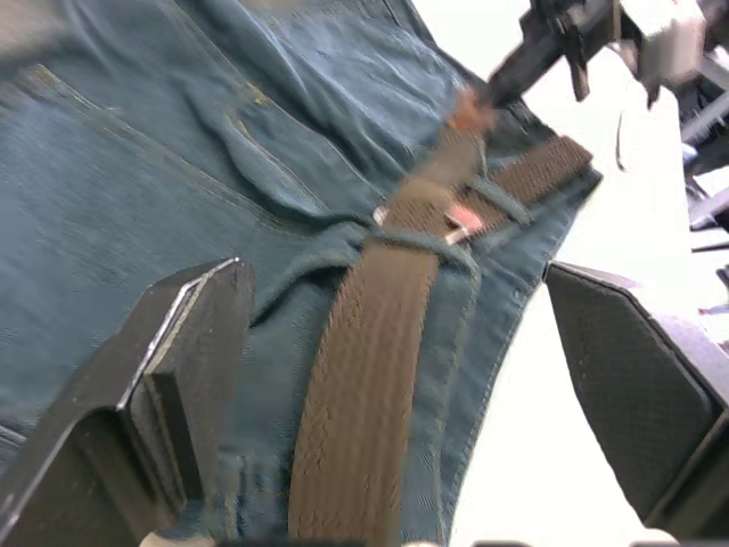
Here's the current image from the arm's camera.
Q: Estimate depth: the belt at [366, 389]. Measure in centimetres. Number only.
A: 16.1
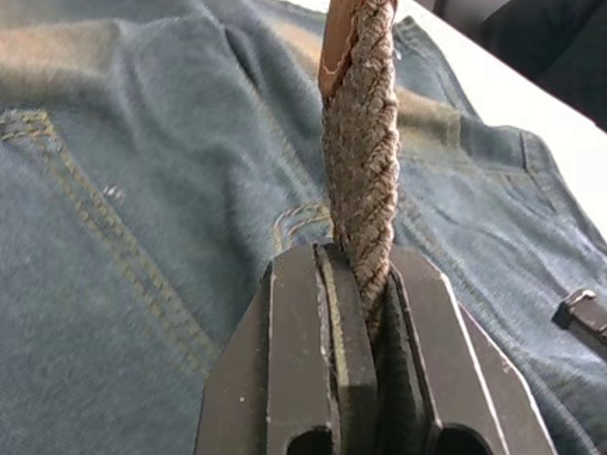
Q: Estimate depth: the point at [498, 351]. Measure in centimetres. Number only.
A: 6.6
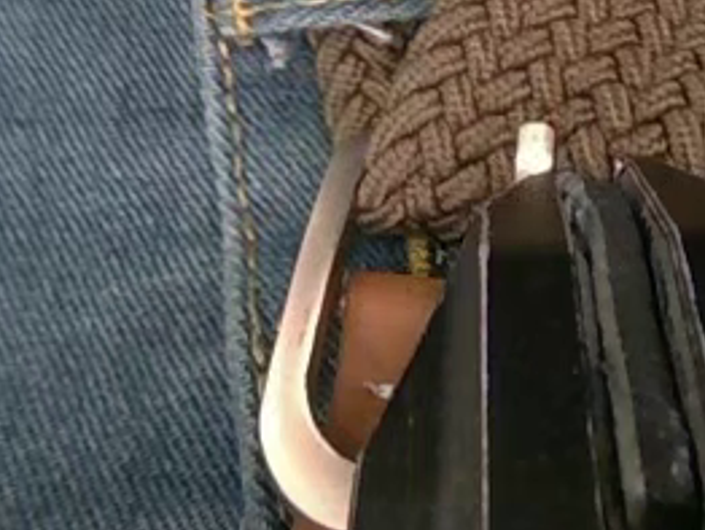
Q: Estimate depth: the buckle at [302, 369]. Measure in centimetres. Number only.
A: 9.5
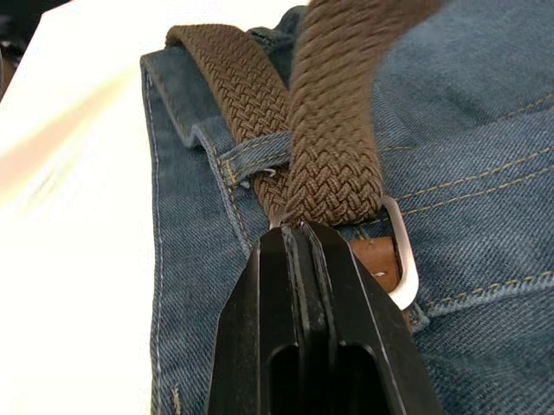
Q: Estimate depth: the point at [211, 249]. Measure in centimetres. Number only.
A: 12.2
